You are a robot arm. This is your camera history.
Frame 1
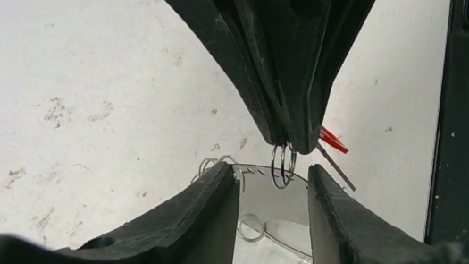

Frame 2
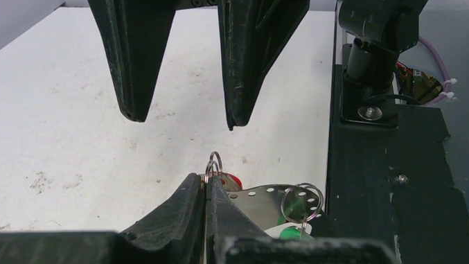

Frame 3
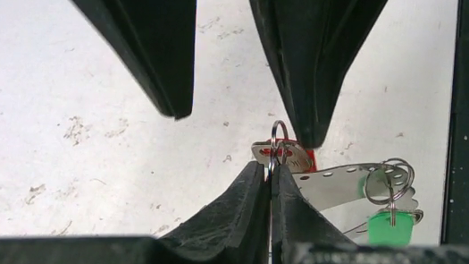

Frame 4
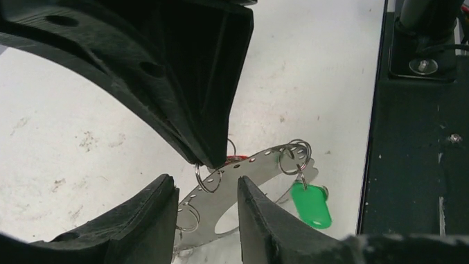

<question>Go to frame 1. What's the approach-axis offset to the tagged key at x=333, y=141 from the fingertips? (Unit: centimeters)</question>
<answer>approx. 11.2 centimeters</answer>
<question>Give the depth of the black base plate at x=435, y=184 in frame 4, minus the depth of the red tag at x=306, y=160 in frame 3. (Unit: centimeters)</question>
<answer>12.7 centimeters</answer>
